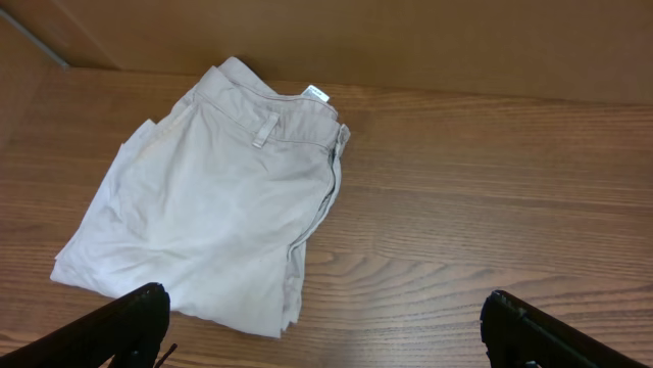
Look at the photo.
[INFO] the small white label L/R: left
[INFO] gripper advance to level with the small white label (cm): 43.6
